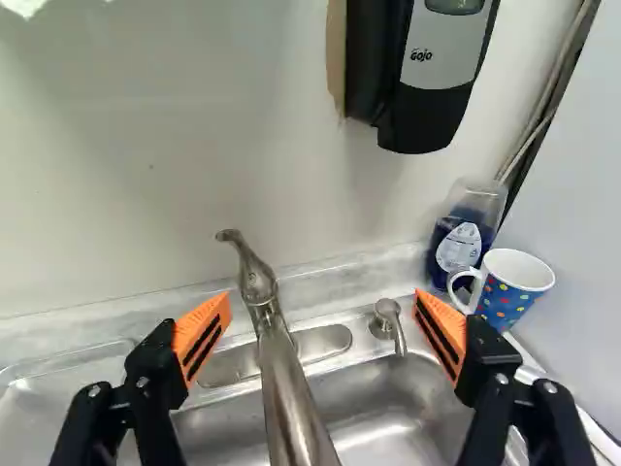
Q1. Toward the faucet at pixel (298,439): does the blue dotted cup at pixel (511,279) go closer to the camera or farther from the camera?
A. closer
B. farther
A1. A

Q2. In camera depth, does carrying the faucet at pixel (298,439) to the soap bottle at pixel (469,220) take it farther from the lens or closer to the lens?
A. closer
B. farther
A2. B

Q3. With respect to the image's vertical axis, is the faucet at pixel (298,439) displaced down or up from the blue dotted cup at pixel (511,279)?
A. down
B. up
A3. A

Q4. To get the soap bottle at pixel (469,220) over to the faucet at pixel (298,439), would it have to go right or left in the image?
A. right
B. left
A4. B

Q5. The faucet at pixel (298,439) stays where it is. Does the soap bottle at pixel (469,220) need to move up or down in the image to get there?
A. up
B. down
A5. B

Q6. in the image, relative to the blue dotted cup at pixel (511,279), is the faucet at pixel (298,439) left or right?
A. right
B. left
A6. B

